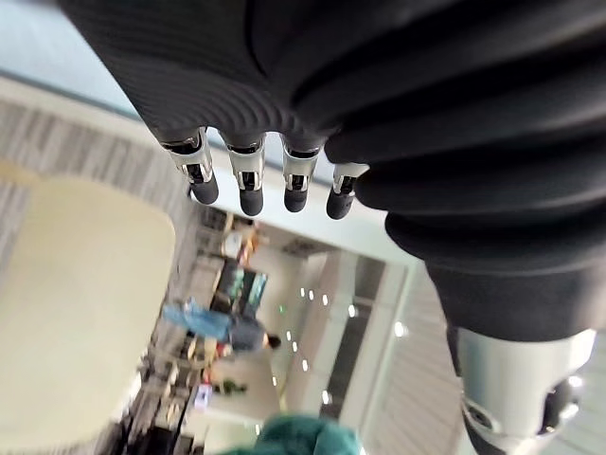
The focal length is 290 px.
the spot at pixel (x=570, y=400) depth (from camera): 11.6 centimeters.
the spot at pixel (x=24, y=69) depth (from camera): 77.1 centimeters.
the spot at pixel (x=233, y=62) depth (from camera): 7.4 centimeters.
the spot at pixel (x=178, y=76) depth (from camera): 8.2 centimeters.
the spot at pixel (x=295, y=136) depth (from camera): 13.2 centimeters.
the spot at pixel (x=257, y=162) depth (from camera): 17.0 centimeters.
